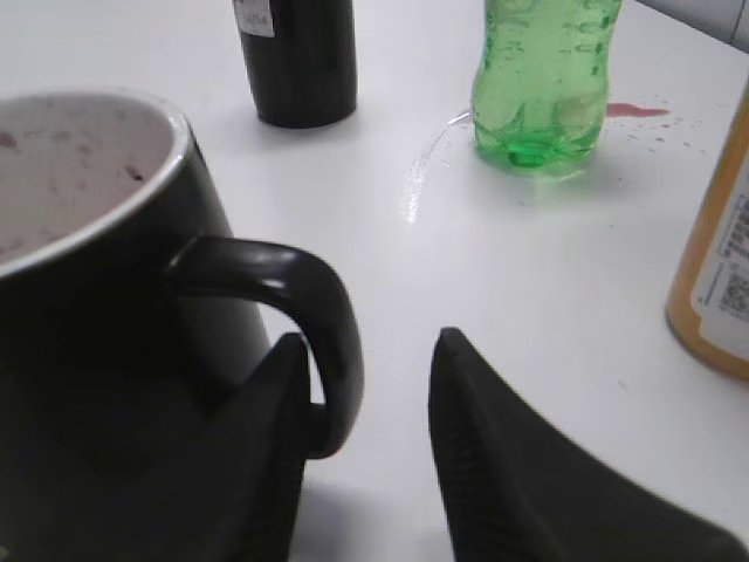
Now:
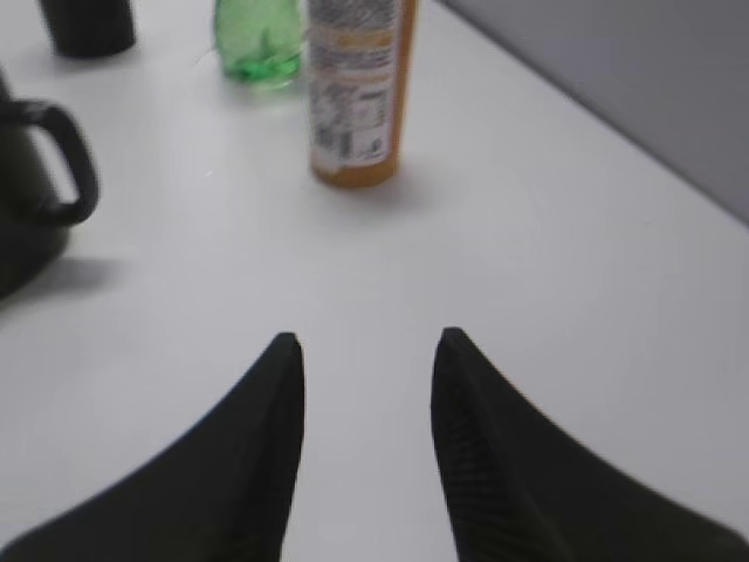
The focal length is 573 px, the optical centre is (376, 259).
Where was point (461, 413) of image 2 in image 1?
on the gripper
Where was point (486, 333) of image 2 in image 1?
out of view
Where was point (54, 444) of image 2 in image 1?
out of view
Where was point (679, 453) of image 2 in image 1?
out of view
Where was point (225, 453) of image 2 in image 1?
on the gripper
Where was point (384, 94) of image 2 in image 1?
out of view
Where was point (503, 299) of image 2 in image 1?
out of view
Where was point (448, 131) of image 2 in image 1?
out of view
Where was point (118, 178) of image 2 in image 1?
hidden
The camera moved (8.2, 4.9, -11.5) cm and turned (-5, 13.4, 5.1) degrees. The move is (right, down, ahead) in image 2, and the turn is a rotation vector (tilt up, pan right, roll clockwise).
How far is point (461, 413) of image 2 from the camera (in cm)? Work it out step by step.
In image 1: it moves with the camera, so can't triangulate
Estimated depth ~ 9.3 cm
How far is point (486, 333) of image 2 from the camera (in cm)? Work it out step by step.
In image 1: out of view, so can't triangulate
Estimated depth ~ 23.0 cm
